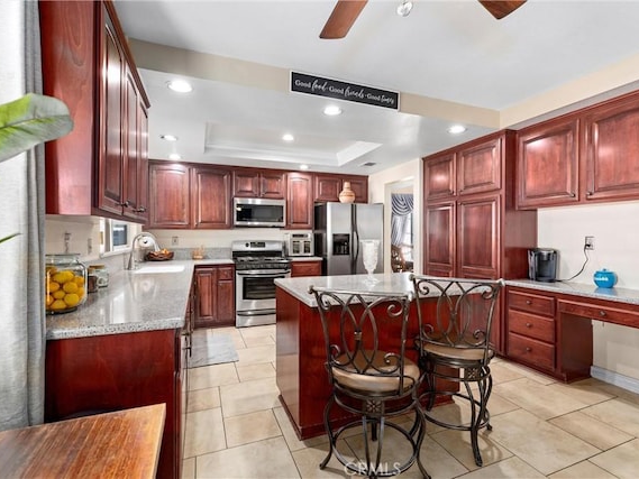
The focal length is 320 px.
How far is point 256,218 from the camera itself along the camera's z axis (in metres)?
4.92

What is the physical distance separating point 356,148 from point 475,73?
2087 millimetres

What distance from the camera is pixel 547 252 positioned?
9.91ft

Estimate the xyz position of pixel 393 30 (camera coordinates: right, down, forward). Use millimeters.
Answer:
(448, -1259, 1930)

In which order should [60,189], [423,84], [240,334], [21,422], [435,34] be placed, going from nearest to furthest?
[21,422] < [60,189] < [435,34] < [423,84] < [240,334]

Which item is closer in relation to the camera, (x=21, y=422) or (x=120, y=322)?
(x=21, y=422)

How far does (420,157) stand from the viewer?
4.34 m

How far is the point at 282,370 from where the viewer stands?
236 centimetres

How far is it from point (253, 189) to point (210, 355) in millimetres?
2515

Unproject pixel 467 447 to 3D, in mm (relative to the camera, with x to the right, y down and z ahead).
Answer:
(888, 1243, 1901)

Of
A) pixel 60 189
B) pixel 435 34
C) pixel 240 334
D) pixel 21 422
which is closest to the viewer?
pixel 21 422

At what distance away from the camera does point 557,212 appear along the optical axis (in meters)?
3.12

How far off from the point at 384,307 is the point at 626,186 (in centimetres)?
205

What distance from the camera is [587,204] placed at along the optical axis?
2622 mm

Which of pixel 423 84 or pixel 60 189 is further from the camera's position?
pixel 423 84

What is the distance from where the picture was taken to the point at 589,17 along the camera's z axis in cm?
180

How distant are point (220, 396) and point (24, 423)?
5.29 feet

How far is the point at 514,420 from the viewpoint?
7.06 feet

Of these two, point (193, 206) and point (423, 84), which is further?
point (193, 206)

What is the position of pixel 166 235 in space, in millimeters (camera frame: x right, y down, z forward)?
(-2257, -66, 4845)

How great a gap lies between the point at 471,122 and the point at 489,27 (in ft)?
4.01

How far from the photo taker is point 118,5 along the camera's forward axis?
1.72 metres

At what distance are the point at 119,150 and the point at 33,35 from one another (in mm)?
590
